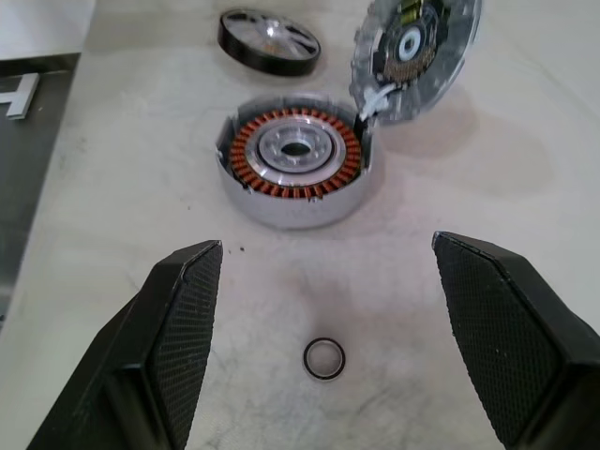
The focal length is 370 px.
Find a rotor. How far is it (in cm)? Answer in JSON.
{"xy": [268, 40], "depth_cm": 28.7}
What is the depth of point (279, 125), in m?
0.221
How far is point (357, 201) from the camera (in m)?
0.209
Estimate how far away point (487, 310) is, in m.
0.075
